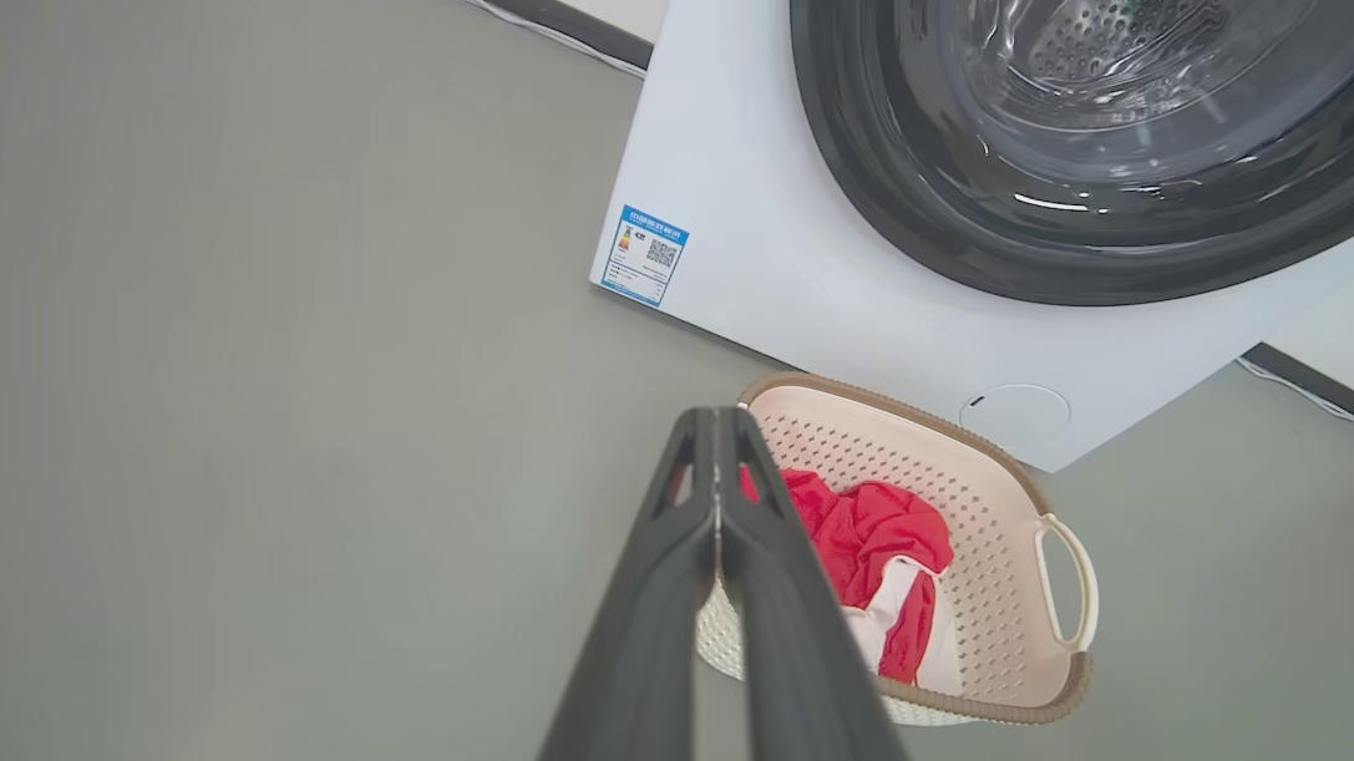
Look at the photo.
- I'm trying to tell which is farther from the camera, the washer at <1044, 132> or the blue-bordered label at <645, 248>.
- That would be the blue-bordered label.
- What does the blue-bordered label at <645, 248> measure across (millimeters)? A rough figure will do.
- About 77 millimeters, judging by the image.
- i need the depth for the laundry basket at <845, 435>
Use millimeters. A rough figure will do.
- About 606 millimeters from the camera.
